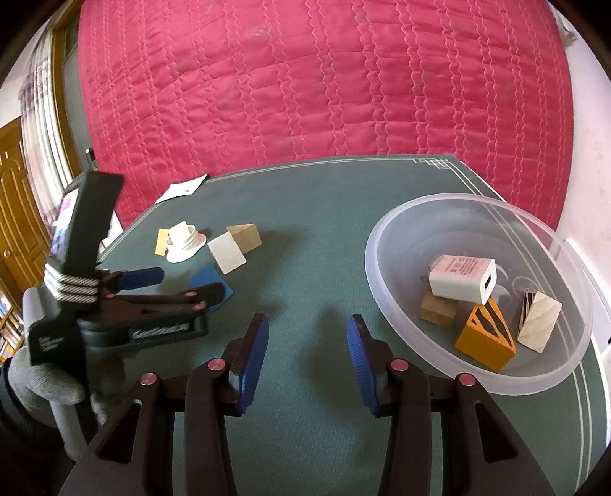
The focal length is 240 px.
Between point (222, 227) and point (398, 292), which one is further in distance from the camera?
point (222, 227)

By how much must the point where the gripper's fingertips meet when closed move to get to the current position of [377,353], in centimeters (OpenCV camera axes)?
(2.6, 0.0, -4.6)

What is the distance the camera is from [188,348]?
176 millimetres

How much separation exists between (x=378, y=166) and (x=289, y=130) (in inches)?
9.14

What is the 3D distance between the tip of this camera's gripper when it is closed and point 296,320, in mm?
58

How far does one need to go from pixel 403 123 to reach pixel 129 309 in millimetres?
576

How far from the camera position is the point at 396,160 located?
442 mm

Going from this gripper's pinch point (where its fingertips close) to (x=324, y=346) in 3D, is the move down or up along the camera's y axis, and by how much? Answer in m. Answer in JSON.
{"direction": "down", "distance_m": 0.027}

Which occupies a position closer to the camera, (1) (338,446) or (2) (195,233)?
(1) (338,446)

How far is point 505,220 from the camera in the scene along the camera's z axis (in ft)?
0.663

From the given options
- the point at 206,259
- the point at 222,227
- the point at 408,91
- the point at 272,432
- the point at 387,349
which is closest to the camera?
the point at 387,349

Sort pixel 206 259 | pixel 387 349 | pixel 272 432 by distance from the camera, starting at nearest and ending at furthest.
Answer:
pixel 387 349 < pixel 272 432 < pixel 206 259

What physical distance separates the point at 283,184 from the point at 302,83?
0.844 ft

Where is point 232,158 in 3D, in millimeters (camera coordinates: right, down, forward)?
(-194, -262, 560)

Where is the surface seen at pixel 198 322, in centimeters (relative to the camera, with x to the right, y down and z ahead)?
(-6.6, 4.0, 13.1)

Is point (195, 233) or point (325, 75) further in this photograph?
point (325, 75)

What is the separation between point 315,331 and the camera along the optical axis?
0.568 ft

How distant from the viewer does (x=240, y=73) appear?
0.420m

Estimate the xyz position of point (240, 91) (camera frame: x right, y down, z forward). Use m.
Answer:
(-0.162, -0.406, 0.450)

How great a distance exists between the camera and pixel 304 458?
100mm

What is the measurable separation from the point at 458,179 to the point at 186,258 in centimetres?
45.5

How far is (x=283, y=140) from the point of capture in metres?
0.518

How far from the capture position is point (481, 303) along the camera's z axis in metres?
0.118

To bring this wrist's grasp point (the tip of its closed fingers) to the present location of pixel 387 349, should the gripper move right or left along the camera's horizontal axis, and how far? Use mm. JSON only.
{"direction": "right", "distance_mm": 32}

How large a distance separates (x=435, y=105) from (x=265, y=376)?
0.593m

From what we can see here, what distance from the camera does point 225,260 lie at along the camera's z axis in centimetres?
25.0

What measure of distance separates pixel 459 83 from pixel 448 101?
0.062m
